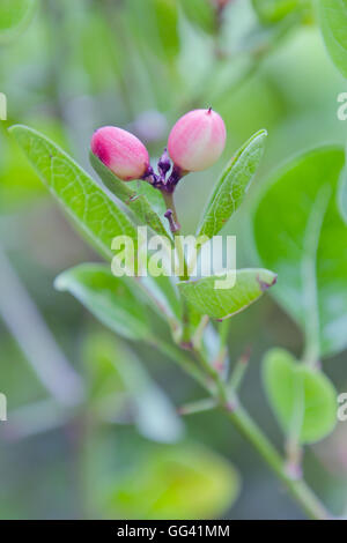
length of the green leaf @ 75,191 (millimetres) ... 47
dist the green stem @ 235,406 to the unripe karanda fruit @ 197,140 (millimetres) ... 92
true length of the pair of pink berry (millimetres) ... 33
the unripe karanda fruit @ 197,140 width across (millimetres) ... 14
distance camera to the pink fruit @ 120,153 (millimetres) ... 254
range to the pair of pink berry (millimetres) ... 254
